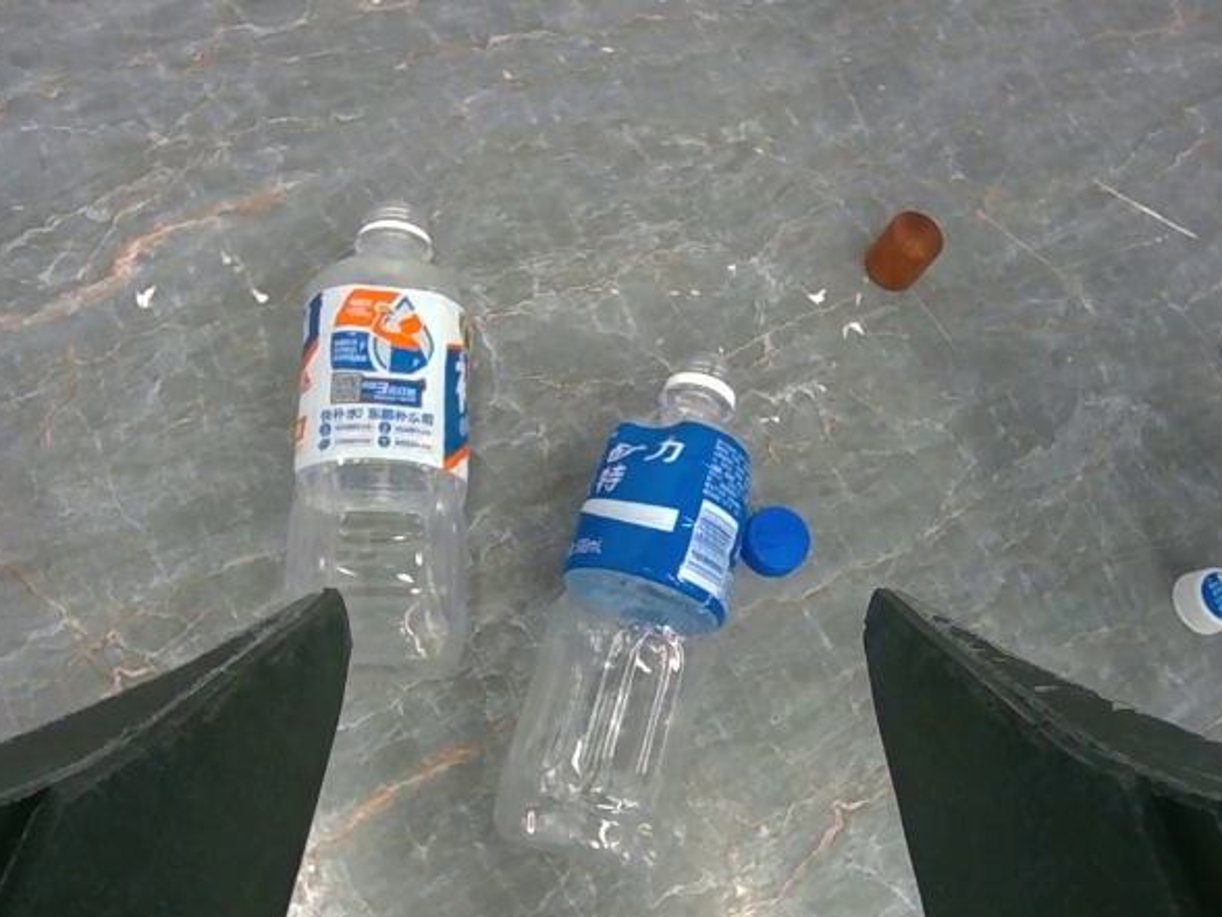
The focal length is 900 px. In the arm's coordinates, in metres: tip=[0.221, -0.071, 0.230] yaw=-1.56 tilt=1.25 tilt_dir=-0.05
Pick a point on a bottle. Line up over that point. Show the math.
Bottle: at (379, 525)
Spot straight below the gripper: (518, 732)
Offset right in the picture ≈ -0.051 m
Offset up in the picture ≈ 0.067 m
Picture right, in the arm's axes = (cos(yaw), sin(yaw)) = (cos(-1.56), sin(-1.56)) = (0.011, -1.000)
Picture up, in the arm's axes = (-sin(yaw), cos(yaw)) = (1.000, 0.011)
Move = offset right × picture right + offset up × picture up = -0.051 × (0.011, -1.000) + 0.067 × (1.000, 0.011) = (0.066, 0.052) m
Goal = tip + move = (0.221, -0.071) + (0.066, 0.052) = (0.287, -0.019) m
Distance to move = √(0.066² + 0.052²) = 0.084 m
Lined up before the move (within 0.02 m)? 0.084 ≥ 0.02, so no
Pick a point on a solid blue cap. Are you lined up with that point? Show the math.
Solid blue cap: at (776, 535)
Spot straight below the gripper: (518, 732)
Offset right in the picture ≈ 0.113 m
Offset up in the picture ≈ 0.090 m
Picture right, in the arm's axes = (cos(yaw), sin(yaw)) = (cos(-1.56), sin(-1.56)) = (0.011, -1.000)
Picture up, in the arm's axes = (-sin(yaw), cos(yaw)) = (1.000, 0.011)
Move = offset right × picture right + offset up × picture up = 0.113 × (0.011, -1.000) + 0.090 × (1.000, 0.011) = (0.091, -0.112) m
Goal = tip + move = (0.221, -0.071) + (0.091, -0.112) = (0.312, -0.183) m
Distance to move = √(0.091² + (-0.112)²) = 0.144 m
Lined up (within 0.02 m)? 0.144 ≥ 0.02, so no
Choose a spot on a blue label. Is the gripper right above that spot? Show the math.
Blue label: at (666, 508)
Spot straight below the gripper: (518, 732)
Offset right in the picture ≈ 0.051 m
Offset up in the picture ≈ 0.079 m
Picture right, in the arm's axes = (cos(yaw), sin(yaw)) = (cos(-1.56), sin(-1.56)) = (0.011, -1.000)
Picture up, in the arm's axes = (-sin(yaw), cos(yaw)) = (1.000, 0.011)
Move = offset right × picture right + offset up × picture up = 0.051 × (0.011, -1.000) + 0.079 × (1.000, 0.011) = (0.080, -0.050) m
Goal = tip + move = (0.221, -0.071) + (0.080, -0.050) = (0.301, -0.121) m
Distance to move = √(0.080² + (-0.050)²) = 0.094 m
Lined up (within 0.02 m)? 0.094 ≥ 0.02, so no
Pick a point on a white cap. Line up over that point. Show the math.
White cap: at (1210, 601)
Spot straight below the gripper: (518, 732)
Offset right in the picture ≈ 0.329 m
Offset up in the picture ≈ 0.067 m
Picture right, in the arm's axes = (cos(yaw), sin(yaw)) = (cos(-1.56), sin(-1.56)) = (0.011, -1.000)
Picture up, in the arm's axes = (-sin(yaw), cos(yaw)) = (1.000, 0.011)
Move = offset right × picture right + offset up × picture up = 0.329 × (0.011, -1.000) + 0.067 × (1.000, 0.011) = (0.071, -0.328) m
Goal = tip + move = (0.221, -0.071) + (0.071, -0.328) = (0.292, -0.399) m
Distance to move = √(0.071² + (-0.328)²) = 0.336 m
Lined up before the move (within 0.02 m)? 0.336 ≥ 0.02, so no
